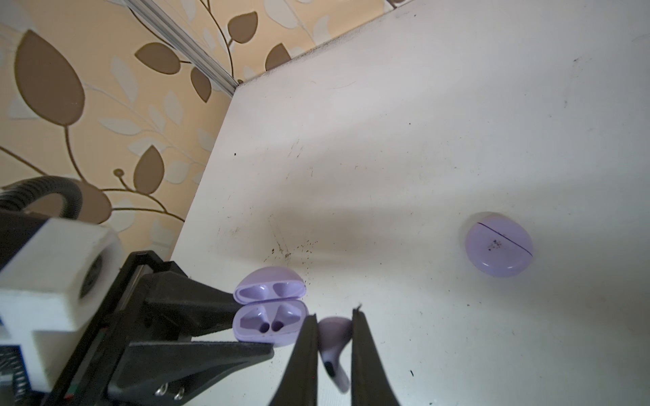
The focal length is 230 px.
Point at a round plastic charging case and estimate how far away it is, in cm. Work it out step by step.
Pixel: (272, 316)
Edge pixels: (244, 306), (306, 306)
Apparent size = 306 - 244 = 62 px
Real size ≈ 4.2 cm
Depth = focal length · real size / apparent size = 230 · 4.2 / 62 = 15.6 cm
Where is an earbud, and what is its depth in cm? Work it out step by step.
Pixel: (335, 327)
Edge pixels: (335, 316), (335, 384)
Apparent size = 384 - 316 = 68 px
Real size ≈ 2.9 cm
Depth = focal length · real size / apparent size = 230 · 2.9 / 68 = 9.8 cm
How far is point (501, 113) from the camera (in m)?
0.26
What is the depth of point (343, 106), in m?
0.40
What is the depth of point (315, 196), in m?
0.36
